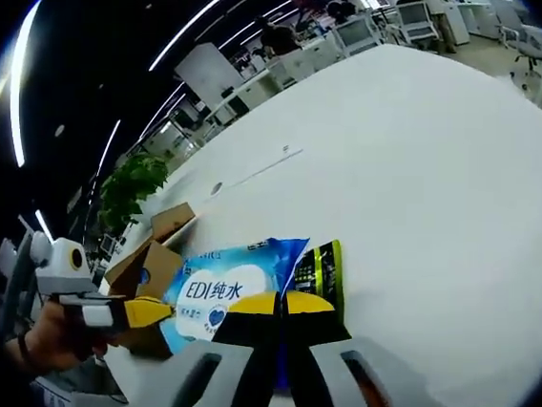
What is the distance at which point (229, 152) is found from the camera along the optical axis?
65.1cm

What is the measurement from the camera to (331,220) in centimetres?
22.2

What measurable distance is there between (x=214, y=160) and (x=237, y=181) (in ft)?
1.043

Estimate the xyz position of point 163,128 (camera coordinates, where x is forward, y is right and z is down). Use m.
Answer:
(5.448, -3.444, -2.371)

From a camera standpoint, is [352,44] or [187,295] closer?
[187,295]

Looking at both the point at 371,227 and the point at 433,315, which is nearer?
the point at 433,315

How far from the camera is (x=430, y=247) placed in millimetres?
130

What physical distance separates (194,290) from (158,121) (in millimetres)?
6798

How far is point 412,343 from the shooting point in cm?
9.3

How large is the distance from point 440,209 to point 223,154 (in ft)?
2.155

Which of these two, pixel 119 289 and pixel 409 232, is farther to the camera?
pixel 119 289

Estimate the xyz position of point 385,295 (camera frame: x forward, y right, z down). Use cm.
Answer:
(13.4, 9.3, 7.7)

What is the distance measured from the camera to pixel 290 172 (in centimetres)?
34.0

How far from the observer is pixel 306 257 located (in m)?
0.208

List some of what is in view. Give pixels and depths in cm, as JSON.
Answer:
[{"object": "green packet", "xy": [321, 269], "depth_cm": 18.6}, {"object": "wipes pack", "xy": [224, 287], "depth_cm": 14.4}]

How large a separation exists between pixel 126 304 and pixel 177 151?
254.51 inches

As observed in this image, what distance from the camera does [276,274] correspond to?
124mm

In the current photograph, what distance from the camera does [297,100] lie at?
0.588m
